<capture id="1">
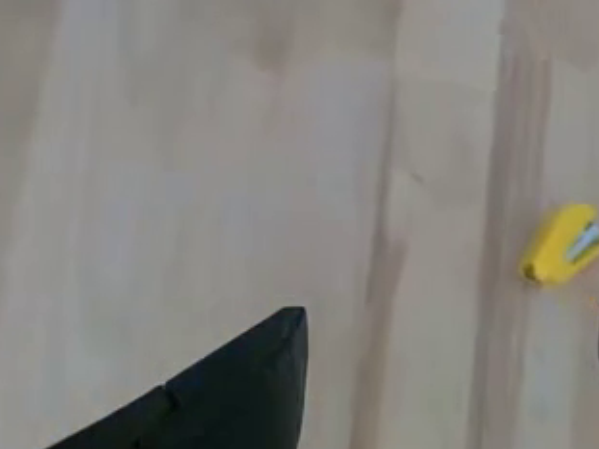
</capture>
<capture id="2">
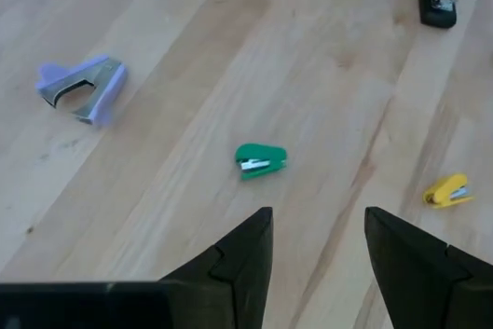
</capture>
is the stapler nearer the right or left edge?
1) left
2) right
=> 2
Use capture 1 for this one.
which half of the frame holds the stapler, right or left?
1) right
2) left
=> 1
